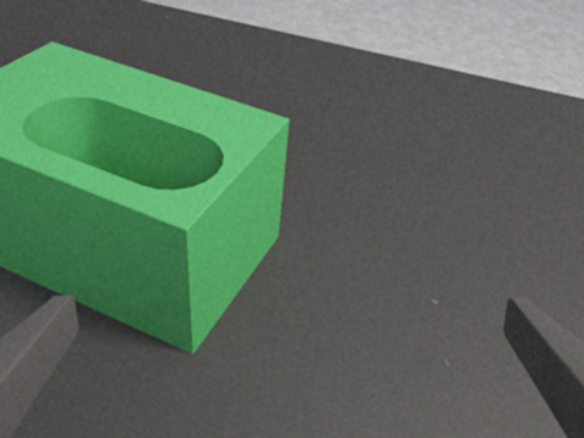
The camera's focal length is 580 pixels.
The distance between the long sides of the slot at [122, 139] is 43 mm.
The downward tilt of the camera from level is 42 deg.
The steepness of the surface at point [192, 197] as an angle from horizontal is 0 deg.
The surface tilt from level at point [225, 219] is 90 deg.
